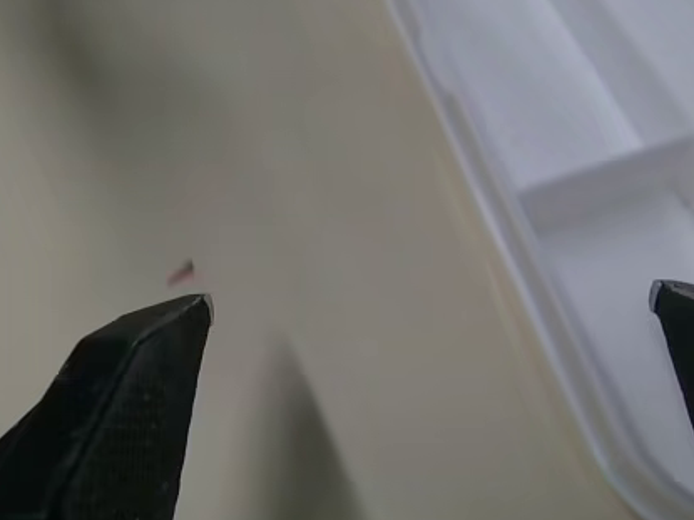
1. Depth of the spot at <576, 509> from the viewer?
4.6 inches.
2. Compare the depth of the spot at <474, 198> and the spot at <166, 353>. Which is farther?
The spot at <474, 198>.
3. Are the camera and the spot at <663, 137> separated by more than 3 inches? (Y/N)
Y.
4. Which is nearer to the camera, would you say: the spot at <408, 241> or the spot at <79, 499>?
The spot at <79, 499>.
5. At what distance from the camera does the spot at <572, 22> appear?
6.8 inches.
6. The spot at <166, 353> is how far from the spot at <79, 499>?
1.0 inches.
